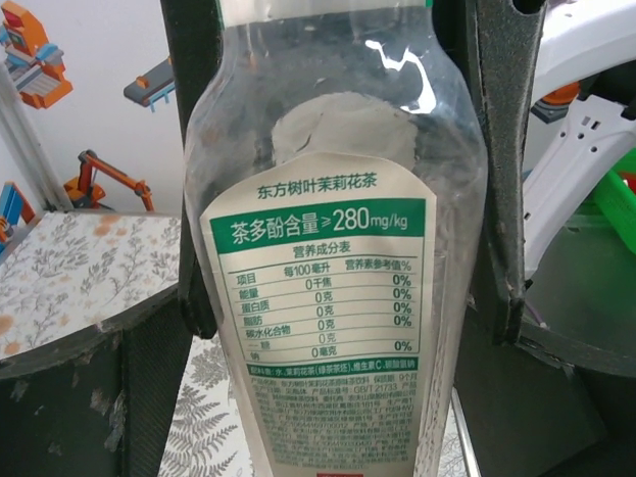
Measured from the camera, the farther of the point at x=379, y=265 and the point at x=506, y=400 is the point at x=506, y=400.
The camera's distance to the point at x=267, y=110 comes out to 0.071 metres.
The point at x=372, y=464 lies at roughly 0.094 metres from the camera.
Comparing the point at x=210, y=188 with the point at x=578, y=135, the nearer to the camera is the point at x=210, y=188.
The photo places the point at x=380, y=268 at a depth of 0.073 metres.
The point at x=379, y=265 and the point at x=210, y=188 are 0.035 metres apart.
